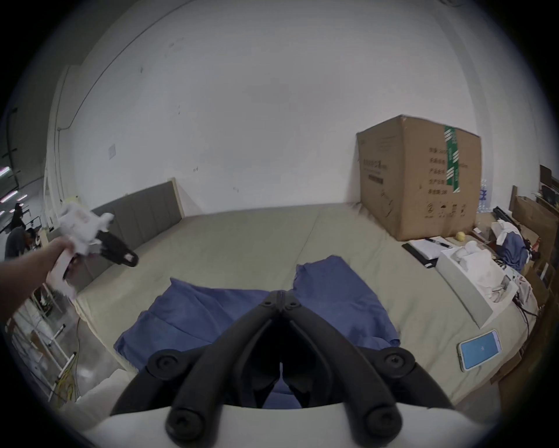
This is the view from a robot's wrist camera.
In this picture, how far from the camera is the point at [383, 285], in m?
0.378 m.

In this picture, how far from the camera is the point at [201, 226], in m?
1.036 m.

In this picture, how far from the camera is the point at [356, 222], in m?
0.784 m.

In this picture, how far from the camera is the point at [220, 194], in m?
1.270 m.

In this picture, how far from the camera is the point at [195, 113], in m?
1.030 m.

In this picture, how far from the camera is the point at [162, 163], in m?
1.233 m.

